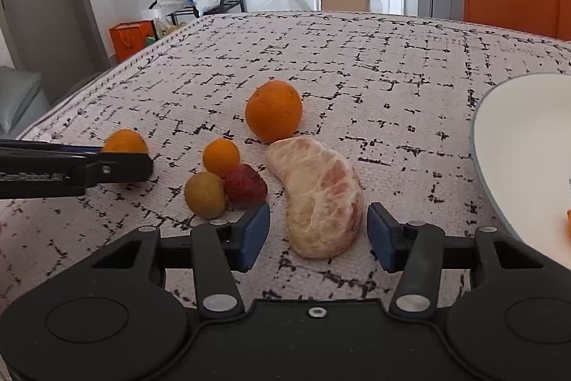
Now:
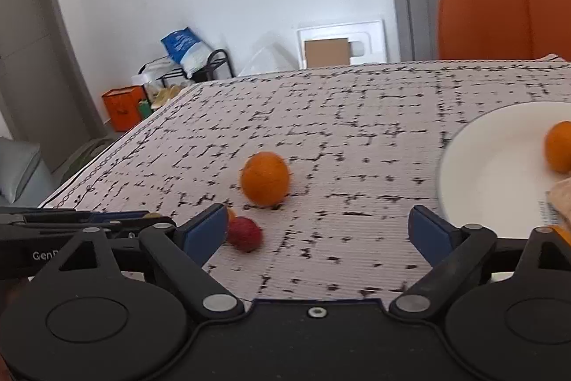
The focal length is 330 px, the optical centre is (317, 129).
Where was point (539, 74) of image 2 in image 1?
[568, 54]
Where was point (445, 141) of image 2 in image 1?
[472, 100]
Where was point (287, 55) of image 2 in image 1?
[303, 4]
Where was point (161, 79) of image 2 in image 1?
[172, 15]
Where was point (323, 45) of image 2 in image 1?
out of view
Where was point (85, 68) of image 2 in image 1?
[95, 0]
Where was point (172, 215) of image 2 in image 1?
[164, 144]
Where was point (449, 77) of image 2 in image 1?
[477, 39]
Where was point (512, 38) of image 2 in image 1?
[538, 17]
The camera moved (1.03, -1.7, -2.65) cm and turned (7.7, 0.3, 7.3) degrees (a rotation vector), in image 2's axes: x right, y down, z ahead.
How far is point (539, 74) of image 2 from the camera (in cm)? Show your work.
Same point in image 1: (568, 54)
Lens distortion: too large to triangulate
Depth by eye ≈ 35.3 cm
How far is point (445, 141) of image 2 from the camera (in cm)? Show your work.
Same point in image 1: (472, 100)
Lens distortion: too large to triangulate
Depth by eye ≈ 27.6 cm
